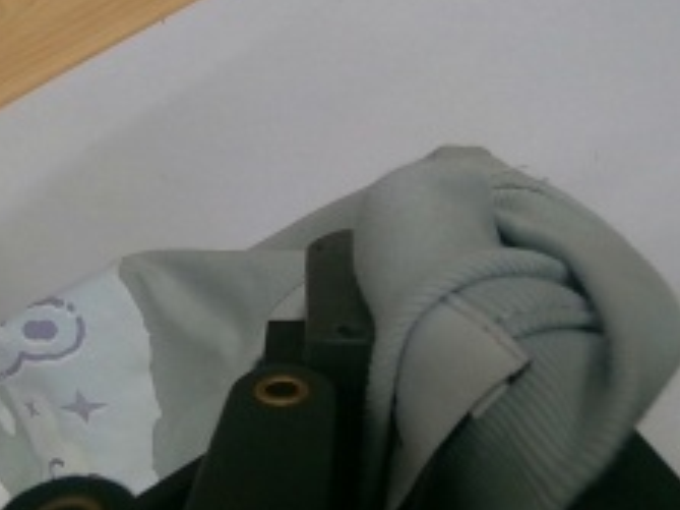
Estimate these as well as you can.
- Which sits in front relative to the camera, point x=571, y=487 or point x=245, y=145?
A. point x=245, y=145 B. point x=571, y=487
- B.
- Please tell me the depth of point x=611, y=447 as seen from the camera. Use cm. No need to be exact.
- 6 centimeters
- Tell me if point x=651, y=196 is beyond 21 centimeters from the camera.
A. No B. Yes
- B.
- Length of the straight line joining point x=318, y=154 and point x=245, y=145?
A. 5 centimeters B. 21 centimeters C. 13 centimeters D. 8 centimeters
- A.
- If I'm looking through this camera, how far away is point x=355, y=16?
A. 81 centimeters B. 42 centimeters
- B.
